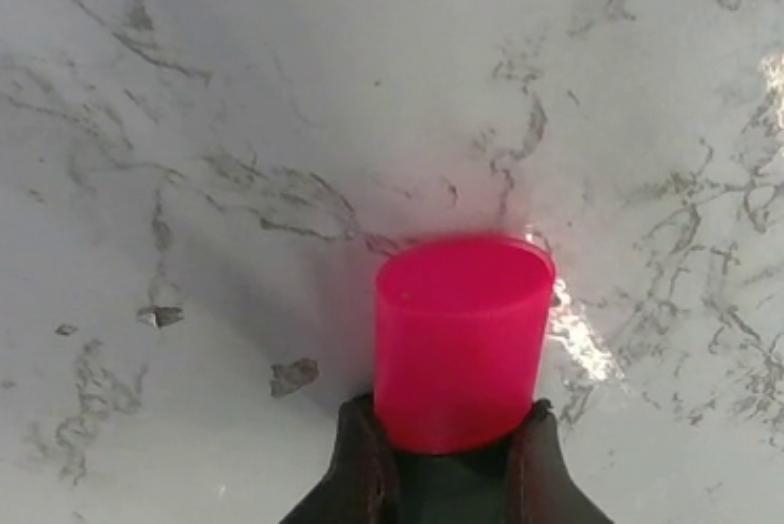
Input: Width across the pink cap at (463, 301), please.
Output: 24 millimetres.
